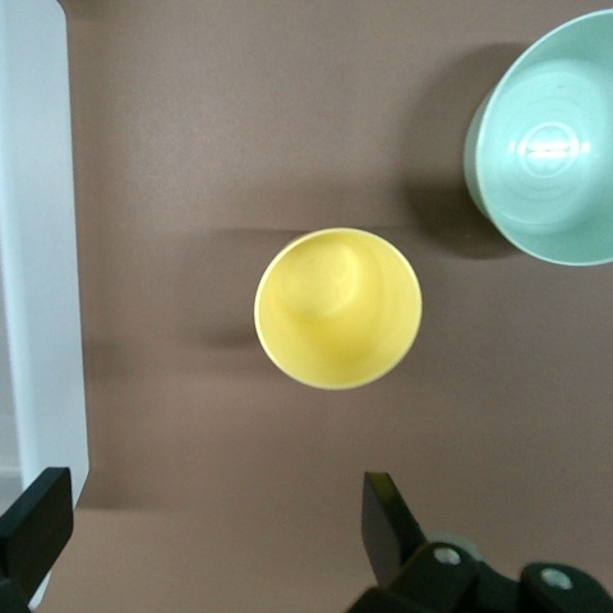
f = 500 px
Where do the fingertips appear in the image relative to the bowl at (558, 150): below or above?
below
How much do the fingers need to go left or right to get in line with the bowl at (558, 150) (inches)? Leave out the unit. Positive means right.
7.5
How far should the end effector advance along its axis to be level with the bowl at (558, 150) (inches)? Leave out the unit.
5.3
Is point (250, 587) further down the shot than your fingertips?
yes
